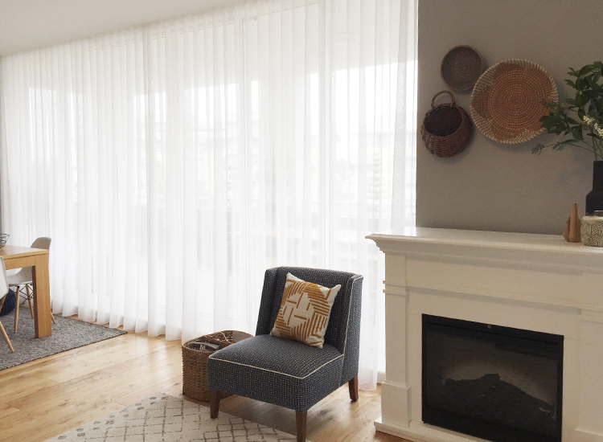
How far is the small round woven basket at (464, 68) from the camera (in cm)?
286.7
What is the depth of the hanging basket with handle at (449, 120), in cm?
290.6
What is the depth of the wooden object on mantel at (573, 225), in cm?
239.0
